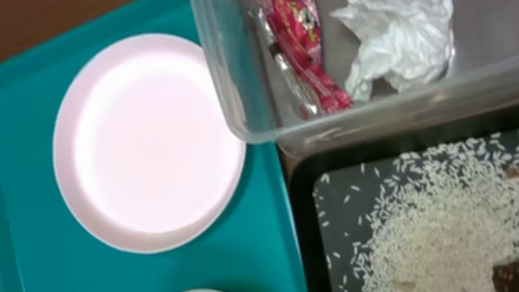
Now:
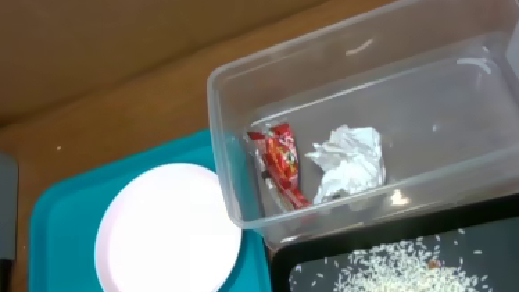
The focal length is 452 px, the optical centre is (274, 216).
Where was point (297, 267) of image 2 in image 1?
[324, 177]
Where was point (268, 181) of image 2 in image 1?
[279, 59]
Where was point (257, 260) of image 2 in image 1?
[269, 167]
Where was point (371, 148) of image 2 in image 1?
[435, 0]
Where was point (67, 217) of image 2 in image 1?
[13, 116]
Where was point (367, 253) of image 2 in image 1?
[419, 157]
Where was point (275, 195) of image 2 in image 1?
[291, 80]
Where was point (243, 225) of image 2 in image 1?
[249, 138]
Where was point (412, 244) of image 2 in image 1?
[485, 143]
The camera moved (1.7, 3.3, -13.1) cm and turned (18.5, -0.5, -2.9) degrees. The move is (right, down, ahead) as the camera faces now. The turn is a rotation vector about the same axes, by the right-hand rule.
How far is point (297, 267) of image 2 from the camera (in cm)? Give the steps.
In image 1: (324, 177)
Lens distortion: small
Without the rotation = (324, 177) rotated by (-18.5, 0.5, 2.9) degrees = (328, 328)
Disparity in y = 328 - 267 = 61 px
Pixels from centre = 328 - 216 = 112 px
Depth = (focal length * move down - pixels from centre * move ahead) / disparity = (452 * 3.3 - 112 * (-13.1)) / 61 = (1491.6 - (-1467.2)) / 61 = 2958.8 / 61 = 48.5 cm
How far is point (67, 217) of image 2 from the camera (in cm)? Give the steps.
In image 1: (13, 116)
Lens distortion: small
Without the rotation = (13, 116) rotated by (-18.5, 0.5, 2.9) degrees = (26, 251)
Disparity in x = 26 - 67 = -41 px
Pixels from centre = 26 - 274 = -248 px
Depth = (focal length * move right - pixels from centre * move ahead) / disparity = (452 * 1.7 - (-248) * (-13.1)) / (-41) = (768.4 - 3248.8) / (-41) = -2480.4 / (-41) = 60.5 cm
